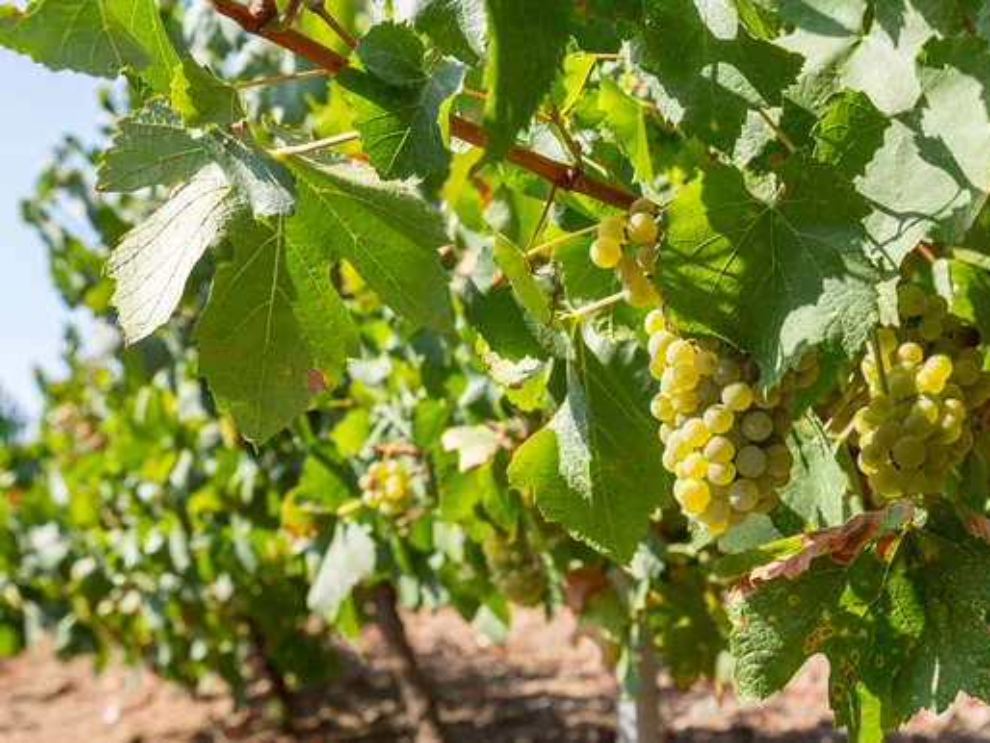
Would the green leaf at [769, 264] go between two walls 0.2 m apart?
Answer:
yes
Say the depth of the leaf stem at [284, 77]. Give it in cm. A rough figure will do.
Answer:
74 cm
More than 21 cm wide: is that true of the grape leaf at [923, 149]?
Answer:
no
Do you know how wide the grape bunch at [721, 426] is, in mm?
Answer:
76 mm
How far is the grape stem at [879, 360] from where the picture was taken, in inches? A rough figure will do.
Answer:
31 in
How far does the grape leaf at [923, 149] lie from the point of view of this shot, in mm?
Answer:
765 mm
